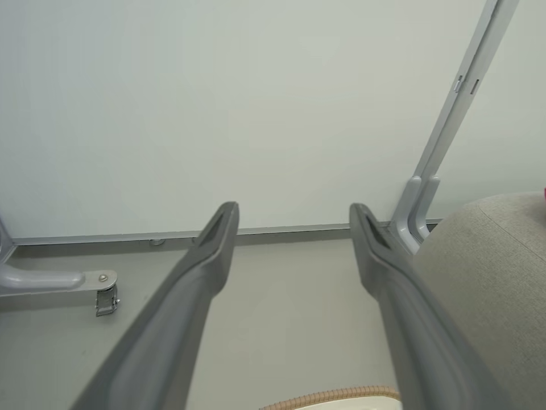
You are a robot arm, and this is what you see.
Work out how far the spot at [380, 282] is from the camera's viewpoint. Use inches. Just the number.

3.4

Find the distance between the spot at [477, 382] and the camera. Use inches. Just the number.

2.0

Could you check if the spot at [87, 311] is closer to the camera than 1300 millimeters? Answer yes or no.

yes

